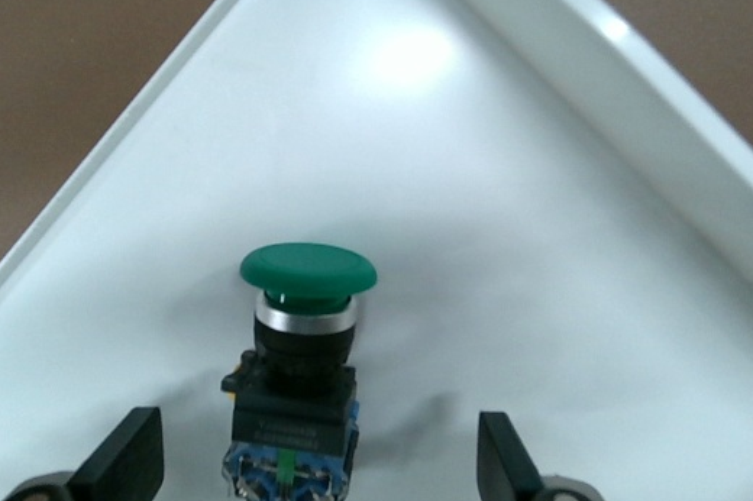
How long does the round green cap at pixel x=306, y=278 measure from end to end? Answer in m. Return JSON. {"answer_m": 0.043}
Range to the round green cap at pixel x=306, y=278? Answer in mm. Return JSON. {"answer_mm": 177}
